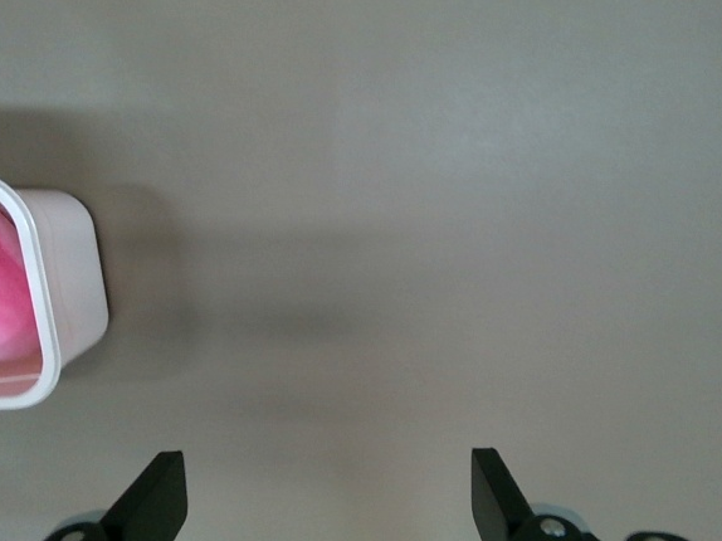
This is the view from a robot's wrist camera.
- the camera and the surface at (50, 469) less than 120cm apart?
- Yes
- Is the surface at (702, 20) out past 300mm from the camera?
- Yes
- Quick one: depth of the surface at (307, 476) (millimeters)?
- Maybe 643mm.
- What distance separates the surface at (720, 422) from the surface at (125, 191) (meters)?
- The distance is about 0.767m.
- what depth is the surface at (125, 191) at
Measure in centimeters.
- It's 58.6cm away.
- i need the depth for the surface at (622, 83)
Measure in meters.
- Roughly 0.511m from the viewpoint.
